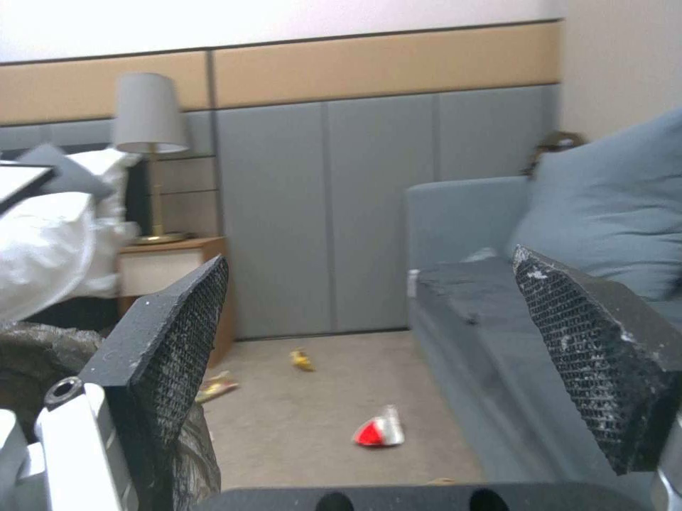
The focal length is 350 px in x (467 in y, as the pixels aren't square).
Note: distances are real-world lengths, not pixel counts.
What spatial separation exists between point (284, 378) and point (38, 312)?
31.39 inches

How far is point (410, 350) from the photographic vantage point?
149.2 centimetres

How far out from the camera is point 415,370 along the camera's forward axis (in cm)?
133.9

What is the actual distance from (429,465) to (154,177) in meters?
1.425

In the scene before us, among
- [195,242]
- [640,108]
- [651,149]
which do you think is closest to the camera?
[651,149]

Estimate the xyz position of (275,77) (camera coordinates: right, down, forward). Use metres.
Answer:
(-0.302, -0.612, 1.558)

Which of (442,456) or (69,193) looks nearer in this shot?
(442,456)

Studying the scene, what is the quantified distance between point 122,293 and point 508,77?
5.811 ft

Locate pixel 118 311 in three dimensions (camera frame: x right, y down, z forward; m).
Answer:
(-0.923, 0.170, 1.414)

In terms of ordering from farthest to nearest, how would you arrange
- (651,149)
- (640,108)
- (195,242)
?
1. (195,242)
2. (640,108)
3. (651,149)

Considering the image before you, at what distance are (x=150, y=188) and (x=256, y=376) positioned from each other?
82.4cm

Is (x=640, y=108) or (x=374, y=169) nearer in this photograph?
(x=640, y=108)

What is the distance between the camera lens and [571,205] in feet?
3.202

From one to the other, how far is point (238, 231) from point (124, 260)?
1.554 feet

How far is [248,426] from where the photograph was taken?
105.4cm

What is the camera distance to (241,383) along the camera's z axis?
1.289 m

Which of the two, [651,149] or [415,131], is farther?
[415,131]

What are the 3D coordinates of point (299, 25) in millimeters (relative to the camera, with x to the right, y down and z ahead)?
(-196, -788, 1558)

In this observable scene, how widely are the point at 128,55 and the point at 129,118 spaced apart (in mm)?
313

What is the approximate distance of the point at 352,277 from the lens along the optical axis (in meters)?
1.653

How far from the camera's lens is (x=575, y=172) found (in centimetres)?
99.1

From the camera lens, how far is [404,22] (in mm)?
1539

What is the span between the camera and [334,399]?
3.867 feet
